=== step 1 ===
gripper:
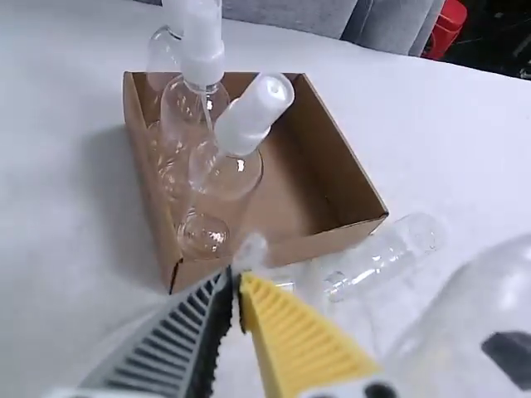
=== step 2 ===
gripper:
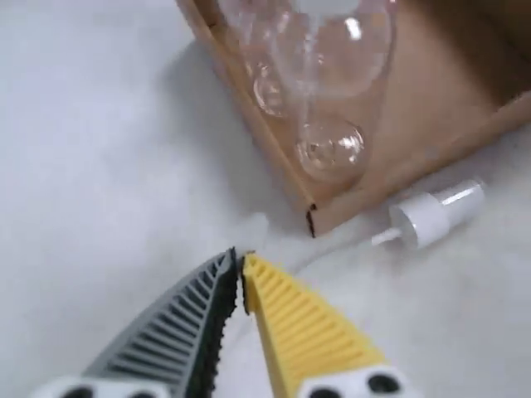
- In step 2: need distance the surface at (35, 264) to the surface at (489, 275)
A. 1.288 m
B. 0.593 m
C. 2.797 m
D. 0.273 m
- D.
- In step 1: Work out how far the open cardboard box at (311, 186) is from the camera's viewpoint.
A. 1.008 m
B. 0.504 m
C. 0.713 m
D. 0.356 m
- D.
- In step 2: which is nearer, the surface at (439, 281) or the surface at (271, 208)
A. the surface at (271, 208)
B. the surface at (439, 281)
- B.
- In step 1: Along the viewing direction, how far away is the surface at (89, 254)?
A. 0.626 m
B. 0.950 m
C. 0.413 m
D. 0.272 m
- D.
